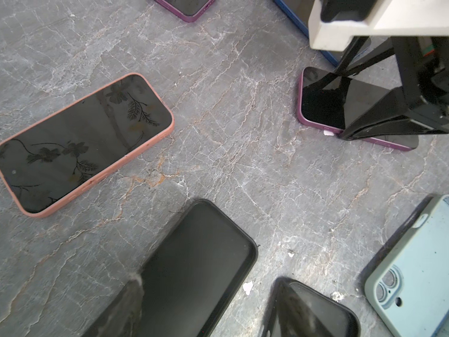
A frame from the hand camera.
Operator: Suppose the purple-edged phone near (329, 107) is rotated so it points at the dark phone near (196, 270). Does it then point right or left in the camera's view?
Robot: left
Operator: If the arm must approach the pink-cased phone near (162, 135) from the side without crossing over the purple-edged phone near (329, 107) in the image, should it come from the left or right?
Robot: left
Operator: If this image were a map with north pointing up, which of the dark phone near (196, 270) or the purple-edged phone near (329, 107) would lie further north?
Robot: the purple-edged phone
